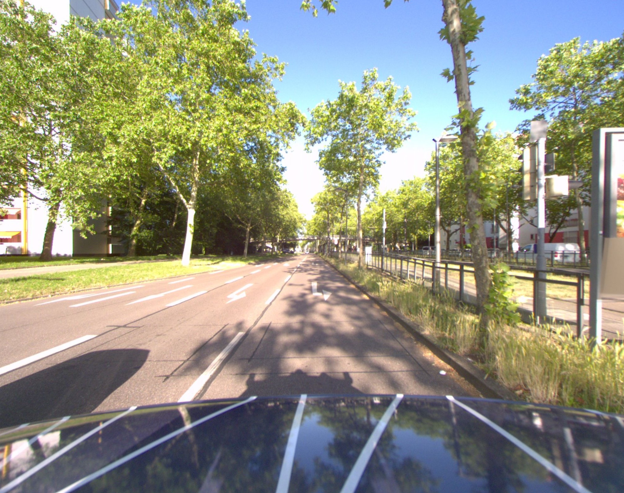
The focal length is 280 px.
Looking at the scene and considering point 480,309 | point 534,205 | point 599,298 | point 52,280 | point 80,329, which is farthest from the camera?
point 52,280

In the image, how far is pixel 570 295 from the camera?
3794 mm

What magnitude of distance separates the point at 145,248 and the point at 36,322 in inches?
1255

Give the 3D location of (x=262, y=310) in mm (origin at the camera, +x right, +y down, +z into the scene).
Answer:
(-1439, 1817, 7992)

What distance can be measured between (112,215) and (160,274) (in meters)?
24.1

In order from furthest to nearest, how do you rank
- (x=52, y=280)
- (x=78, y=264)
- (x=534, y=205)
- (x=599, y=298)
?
(x=78, y=264) → (x=52, y=280) → (x=534, y=205) → (x=599, y=298)

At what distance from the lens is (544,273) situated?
5555 mm

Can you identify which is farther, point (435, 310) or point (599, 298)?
point (435, 310)

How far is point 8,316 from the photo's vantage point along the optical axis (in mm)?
7745

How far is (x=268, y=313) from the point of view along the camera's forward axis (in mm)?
7636

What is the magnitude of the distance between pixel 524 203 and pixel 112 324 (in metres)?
9.73

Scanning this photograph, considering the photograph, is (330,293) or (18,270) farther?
(18,270)

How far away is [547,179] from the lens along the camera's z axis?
18.6 feet

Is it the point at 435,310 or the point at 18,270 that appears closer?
the point at 435,310

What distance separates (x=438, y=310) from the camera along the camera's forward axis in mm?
6645

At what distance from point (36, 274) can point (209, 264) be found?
13730 mm

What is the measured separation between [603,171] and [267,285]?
11.9m

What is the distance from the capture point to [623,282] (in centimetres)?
329

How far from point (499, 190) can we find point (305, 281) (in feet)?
37.8

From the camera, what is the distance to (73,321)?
282 inches

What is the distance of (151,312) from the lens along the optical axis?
815 centimetres

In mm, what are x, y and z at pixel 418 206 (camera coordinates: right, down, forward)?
(17136, -6415, 47169)

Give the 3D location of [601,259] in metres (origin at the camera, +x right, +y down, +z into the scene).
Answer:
(3.25, 0.15, 3.32)
